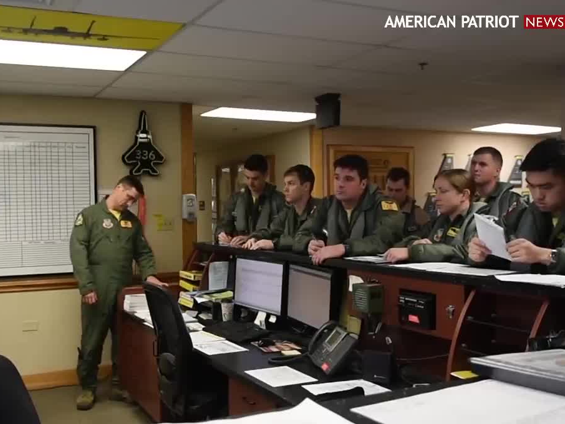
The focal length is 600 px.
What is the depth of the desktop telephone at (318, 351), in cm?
241.0
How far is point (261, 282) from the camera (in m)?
3.348
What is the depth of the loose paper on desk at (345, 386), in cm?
212.1
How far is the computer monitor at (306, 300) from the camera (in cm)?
287.5
